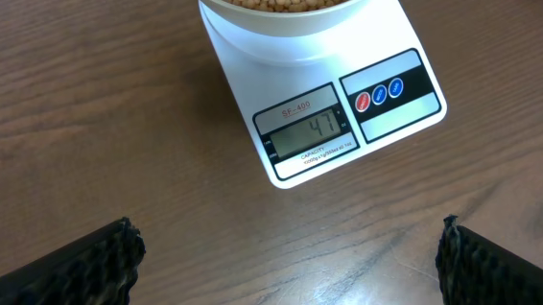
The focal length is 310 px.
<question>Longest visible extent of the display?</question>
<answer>Approximately 0.051 m.</answer>
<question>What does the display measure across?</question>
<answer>Roughly 0.020 m.</answer>
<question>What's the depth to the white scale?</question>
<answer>Somewhere near 0.243 m.</answer>
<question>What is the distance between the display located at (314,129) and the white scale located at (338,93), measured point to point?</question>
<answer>0.034 m or so.</answer>
